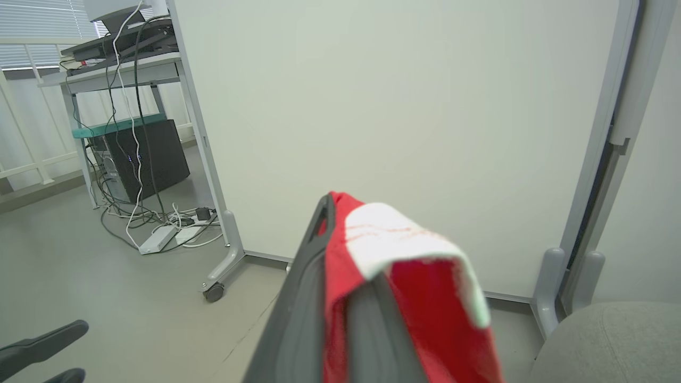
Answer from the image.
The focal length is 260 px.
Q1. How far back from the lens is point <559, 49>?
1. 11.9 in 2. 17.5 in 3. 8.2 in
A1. 2.

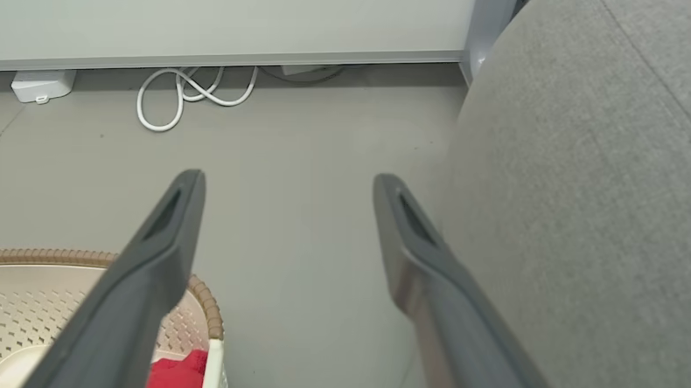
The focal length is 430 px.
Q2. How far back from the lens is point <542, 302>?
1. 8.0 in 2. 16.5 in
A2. 1.

